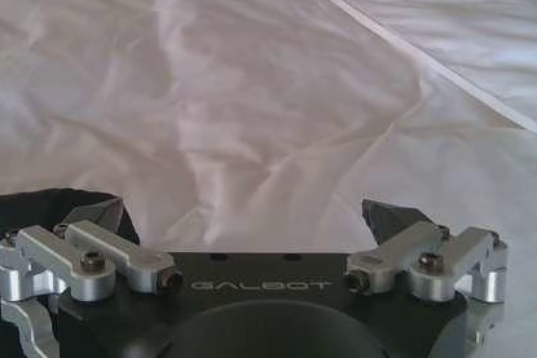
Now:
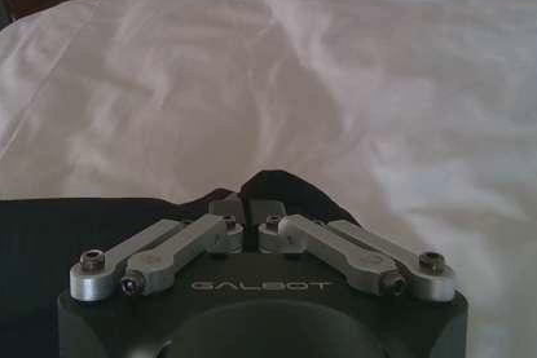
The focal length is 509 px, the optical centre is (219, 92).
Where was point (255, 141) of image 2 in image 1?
[97, 86]
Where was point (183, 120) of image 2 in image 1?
[44, 60]
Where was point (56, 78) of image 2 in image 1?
out of view
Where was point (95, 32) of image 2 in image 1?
out of view
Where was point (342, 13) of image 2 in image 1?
[205, 15]
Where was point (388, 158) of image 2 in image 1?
[191, 115]
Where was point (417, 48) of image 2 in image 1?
[246, 51]
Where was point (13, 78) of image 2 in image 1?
out of view
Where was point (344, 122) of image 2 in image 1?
[171, 87]
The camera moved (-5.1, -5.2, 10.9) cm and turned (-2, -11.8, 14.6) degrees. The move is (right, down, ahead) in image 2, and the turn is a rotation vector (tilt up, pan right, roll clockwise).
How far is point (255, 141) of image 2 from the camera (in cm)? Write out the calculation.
In image 1: (97, 86)
Lens distortion: small
Corrected for the turn = (97, 86) rotated by (2, 11.8, -14.6) degrees = (203, 86)
Disparity in y = 86 - 141 = -55 px
Pixels from centre = 86 - 92 = -6 px
Depth = (focal length · move down - pixels from centre · move ahead) / disparity = (509 · (-5.2) - (-6) · 10.9) / (-55) = (-2646.8 - (-65.4)) / (-55) = -2581.4 / (-55) = 46.9 cm
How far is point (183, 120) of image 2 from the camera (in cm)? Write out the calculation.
In image 1: (44, 60)
Lens distortion: small
Corrected for the turn = (44, 60) rotated by (2, 11.8, -14.6) degrees = (149, 74)
Disparity in y = 74 - 120 = -46 px
Pixels from centre = 74 - 92 = -18 px
Depth = (focal length · move down - pixels from centre · move ahead) / disparity = (509 · (-5.2) - (-18) · 10.9) / (-46) = (-2646.8 - (-196.2)) / (-46) = -2450.6 / (-46) = 53.3 cm
